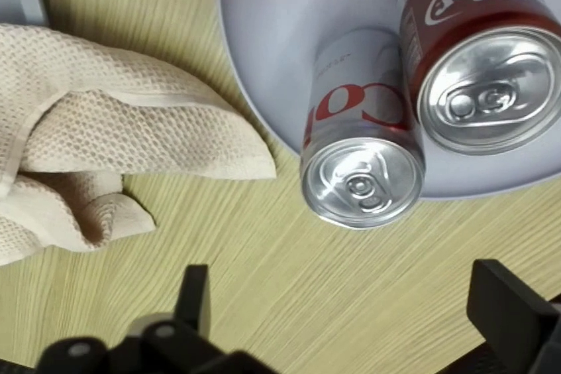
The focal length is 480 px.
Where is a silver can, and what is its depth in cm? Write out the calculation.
Position in the image: (362, 133)
Endpoints: (305, 128), (413, 128)
Apparent span = 413 - 305 = 108 px
True span ~ 4.8 cm
Depth = focal length * true span / apparent span = 480 * 4.8 / 108 = 21.3 cm
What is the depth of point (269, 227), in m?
0.399
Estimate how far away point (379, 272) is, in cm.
42.1
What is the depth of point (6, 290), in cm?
52.1
